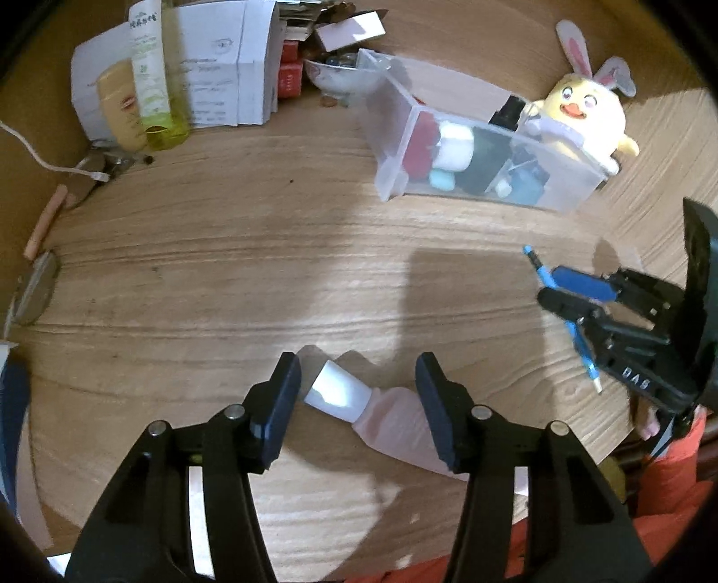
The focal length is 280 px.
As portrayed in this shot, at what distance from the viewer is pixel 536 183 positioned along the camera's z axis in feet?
0.666

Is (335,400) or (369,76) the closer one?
(335,400)

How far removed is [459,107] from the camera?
10.80 inches

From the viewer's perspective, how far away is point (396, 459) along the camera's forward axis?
11.2 centimetres

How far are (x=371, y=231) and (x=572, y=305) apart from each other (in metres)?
0.150

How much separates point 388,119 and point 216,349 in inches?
7.23

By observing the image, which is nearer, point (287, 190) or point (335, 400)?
point (335, 400)

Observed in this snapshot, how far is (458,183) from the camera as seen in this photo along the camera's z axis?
0.651ft

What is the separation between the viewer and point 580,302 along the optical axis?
0.143 metres

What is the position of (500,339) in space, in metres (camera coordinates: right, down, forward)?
(0.089, 0.031, 0.155)

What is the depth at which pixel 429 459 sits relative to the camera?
111 millimetres

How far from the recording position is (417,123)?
140 millimetres

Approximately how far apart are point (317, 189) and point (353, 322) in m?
0.105

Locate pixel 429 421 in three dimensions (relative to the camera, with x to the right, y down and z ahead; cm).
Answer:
(2.6, 4.9, 9.1)

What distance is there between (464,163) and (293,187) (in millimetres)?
127

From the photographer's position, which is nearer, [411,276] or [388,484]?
[388,484]

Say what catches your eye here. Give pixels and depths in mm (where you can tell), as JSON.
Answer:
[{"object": "yellow-green bottle", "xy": [152, 80]}, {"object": "pink tube", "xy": [391, 422], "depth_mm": 117}, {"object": "pencil", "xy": [536, 266], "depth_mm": 193}]

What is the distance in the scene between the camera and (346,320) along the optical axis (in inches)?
5.70
